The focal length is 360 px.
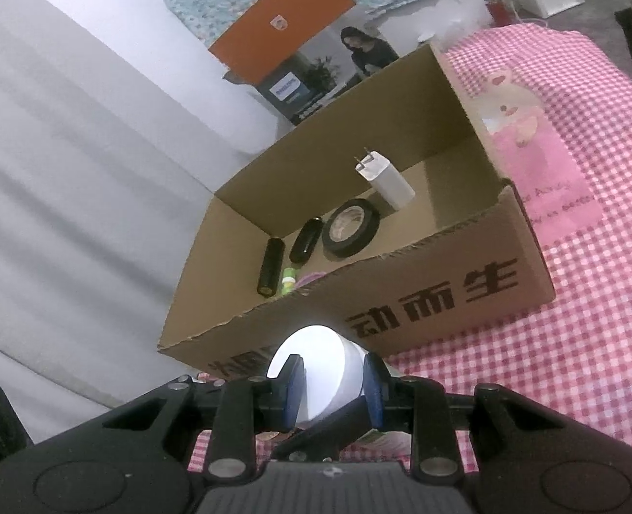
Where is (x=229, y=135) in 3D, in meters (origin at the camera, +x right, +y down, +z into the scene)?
(-0.378, -0.529, 1.488)

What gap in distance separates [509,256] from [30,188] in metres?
1.406

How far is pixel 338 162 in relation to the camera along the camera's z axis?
0.385 m

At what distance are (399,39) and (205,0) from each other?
0.987 meters

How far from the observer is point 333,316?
220mm

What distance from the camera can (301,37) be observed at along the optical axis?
38.95 inches

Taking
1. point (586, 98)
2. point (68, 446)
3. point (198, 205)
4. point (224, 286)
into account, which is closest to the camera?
point (68, 446)

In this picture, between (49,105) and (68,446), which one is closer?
(68,446)

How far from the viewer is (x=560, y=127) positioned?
25.6cm

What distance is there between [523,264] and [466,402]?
115 mm

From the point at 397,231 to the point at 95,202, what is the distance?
124.7cm

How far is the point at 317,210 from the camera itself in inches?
17.28

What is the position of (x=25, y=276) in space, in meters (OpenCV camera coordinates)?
(-0.958, 0.046, 0.910)

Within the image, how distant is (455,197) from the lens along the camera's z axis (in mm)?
307

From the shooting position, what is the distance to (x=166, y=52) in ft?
4.432

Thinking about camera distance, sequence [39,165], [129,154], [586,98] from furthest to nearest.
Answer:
[129,154] → [39,165] → [586,98]

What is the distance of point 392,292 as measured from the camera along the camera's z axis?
19.6 cm

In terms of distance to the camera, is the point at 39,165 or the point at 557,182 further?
the point at 39,165

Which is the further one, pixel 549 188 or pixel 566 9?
pixel 566 9

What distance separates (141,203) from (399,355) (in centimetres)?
132.5

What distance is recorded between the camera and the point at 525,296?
0.190 meters

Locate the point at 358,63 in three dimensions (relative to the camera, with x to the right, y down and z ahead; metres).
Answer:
(0.133, -0.632, 1.063)

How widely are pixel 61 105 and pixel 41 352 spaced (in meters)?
0.959
